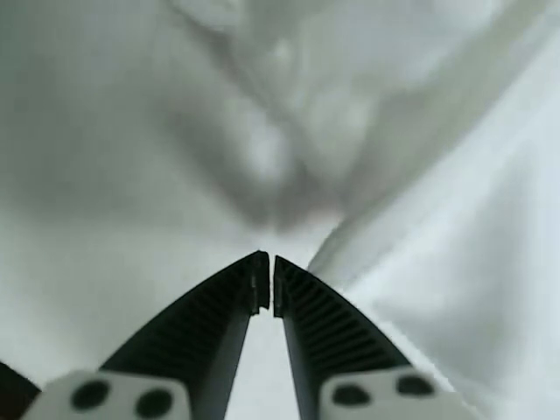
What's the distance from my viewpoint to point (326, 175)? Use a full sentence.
The z-distance from the camera to point (326, 175) is 11.5 centimetres.
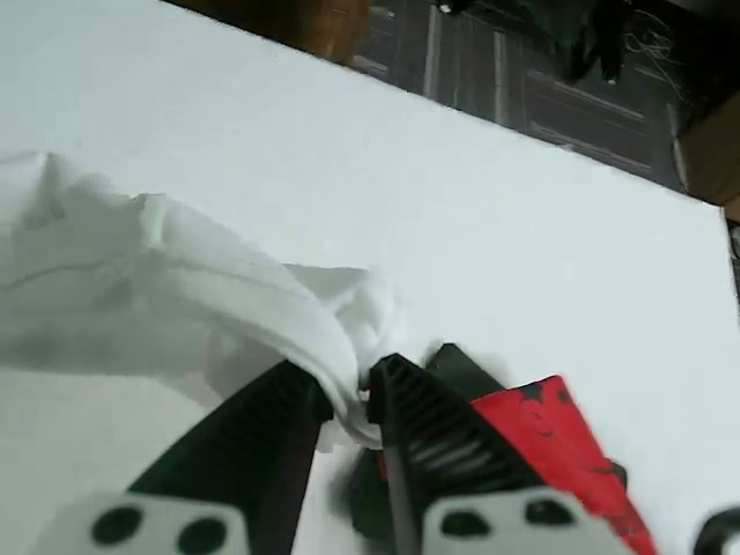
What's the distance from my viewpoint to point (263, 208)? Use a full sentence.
The z-distance from the camera to point (263, 208) is 39.2 centimetres.
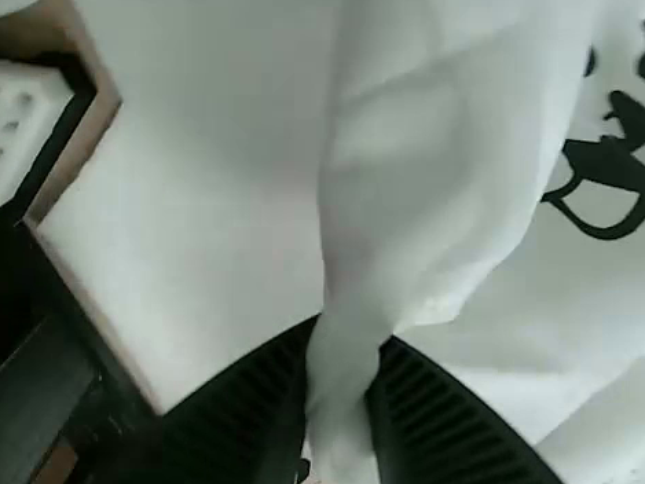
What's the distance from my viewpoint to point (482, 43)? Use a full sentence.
The z-distance from the camera to point (482, 43) is 15.8 centimetres.
